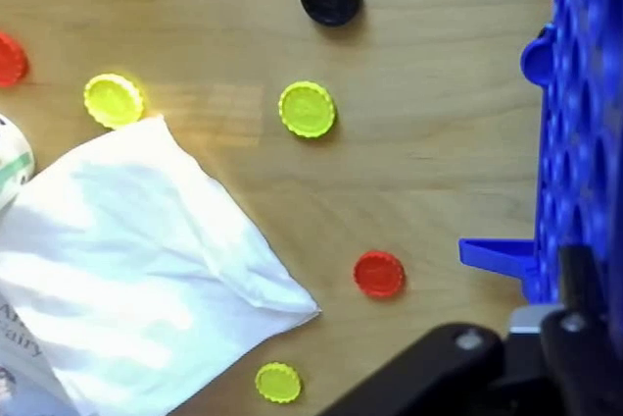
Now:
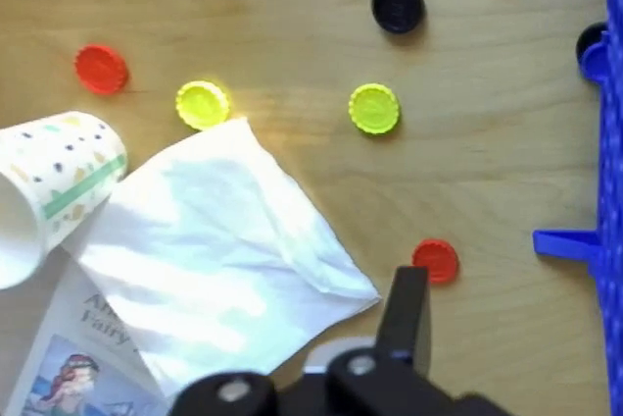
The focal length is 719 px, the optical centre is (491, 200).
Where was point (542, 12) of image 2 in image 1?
[496, 5]
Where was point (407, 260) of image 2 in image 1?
[349, 272]
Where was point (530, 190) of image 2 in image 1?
[483, 202]
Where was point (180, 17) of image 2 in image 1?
[82, 1]
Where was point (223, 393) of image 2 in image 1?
on the gripper
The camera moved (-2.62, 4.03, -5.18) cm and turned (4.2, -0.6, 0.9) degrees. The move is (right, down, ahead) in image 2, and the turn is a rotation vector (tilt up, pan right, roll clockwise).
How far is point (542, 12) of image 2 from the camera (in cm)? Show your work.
Match in image 1: (496, 5)
Lens distortion: small
Corrected for the turn = (496, 5) rotated by (-4.2, 0.6, -0.9) degrees = (501, 60)
Shift in y = 60 - 12 = 48 px
Pixels from centre = 60 - 200 = -140 px
Depth = (focal length * move down - pixels from centre * move ahead) / shift = (719 * 4.03 - (-140) * (-5.18)) / 48 = (2897.57 - 725.2) / 48 = 2172.37 / 48 = 45.3 cm
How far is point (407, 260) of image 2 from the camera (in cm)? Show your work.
Match in image 1: (349, 272)
Lens distortion: small
Corrected for the turn = (349, 272) rotated by (-4.2, 0.6, -0.9) degrees = (357, 328)
Shift in y = 328 - 260 = 68 px
Pixels from centre = 328 - 200 = 128 px
Depth = (focal length * move down - pixels from centre * move ahead) / shift = (719 * 4.03 - 128 * (-5.18)) / 68 = (2897.57 - (-663.04)) / 68 = 3560.61 / 68 = 52.4 cm
